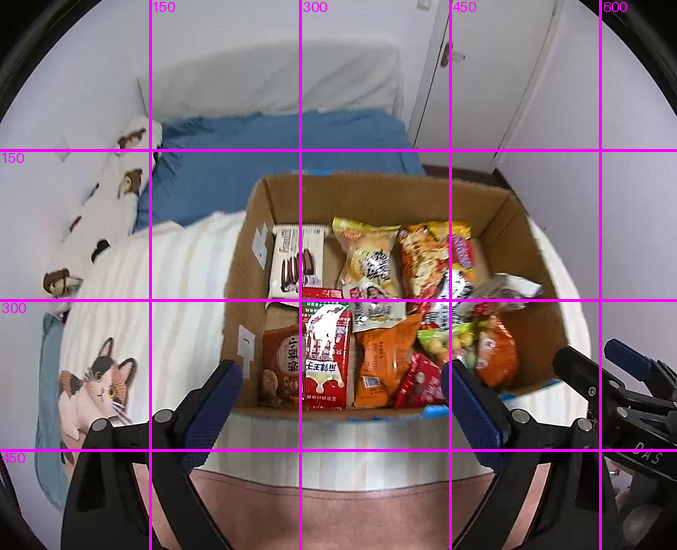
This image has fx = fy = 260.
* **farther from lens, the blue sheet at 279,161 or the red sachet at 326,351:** the blue sheet
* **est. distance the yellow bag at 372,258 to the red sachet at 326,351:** 12 cm
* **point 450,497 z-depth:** 22 cm
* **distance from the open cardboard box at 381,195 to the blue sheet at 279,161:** 83 cm
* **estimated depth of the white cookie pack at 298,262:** 31 cm
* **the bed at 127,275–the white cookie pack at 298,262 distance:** 27 cm
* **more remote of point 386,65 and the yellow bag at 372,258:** point 386,65
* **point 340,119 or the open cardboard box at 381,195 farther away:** point 340,119
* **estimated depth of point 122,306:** 28 cm
